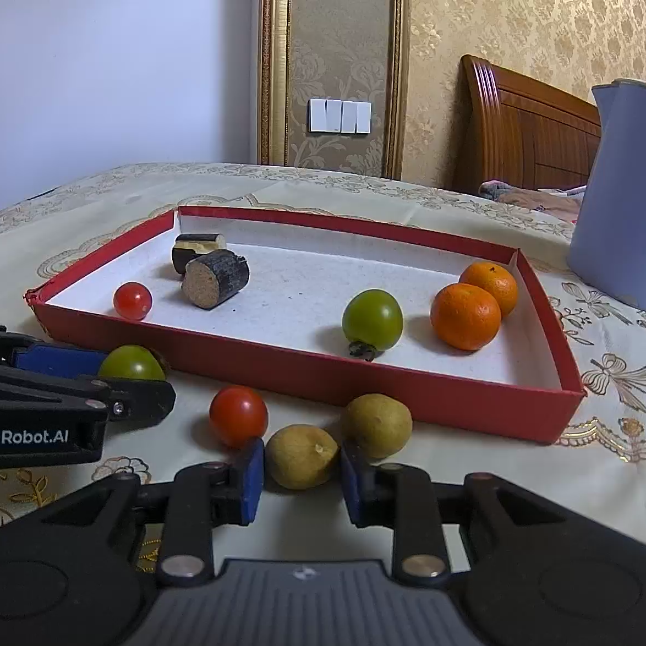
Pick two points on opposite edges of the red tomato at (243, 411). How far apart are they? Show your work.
Physical size ≈ 2.5 cm
Edge pixels: (212, 429), (263, 401)
Apparent size = sqrt((263 - 212)^2 + (429 - 401)^2) = 58 px
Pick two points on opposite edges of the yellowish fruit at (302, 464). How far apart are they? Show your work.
Physical size ≈ 2.4 cm
Edge pixels: (302, 424), (302, 491)
Apparent size = 491 - 424 = 67 px
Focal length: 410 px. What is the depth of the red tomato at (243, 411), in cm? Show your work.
Distance = focal length * physical size / apparent size = 410 * 2.5 / 58 = 17.7 cm
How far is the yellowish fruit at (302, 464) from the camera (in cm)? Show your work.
Distance = focal length * physical size / apparent size = 410 * 2.4 / 67 = 14.7 cm
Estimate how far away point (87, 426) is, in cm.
11.6
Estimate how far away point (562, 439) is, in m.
0.18
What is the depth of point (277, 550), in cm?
13.3
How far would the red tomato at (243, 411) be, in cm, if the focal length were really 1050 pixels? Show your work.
Distance = focal length * physical size / apparent size = 1050 * 2.5 / 58 = 45.3 cm
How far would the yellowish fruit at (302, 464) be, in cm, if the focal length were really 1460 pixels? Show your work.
Distance = focal length * physical size / apparent size = 1460 * 2.4 / 67 = 52.3 cm
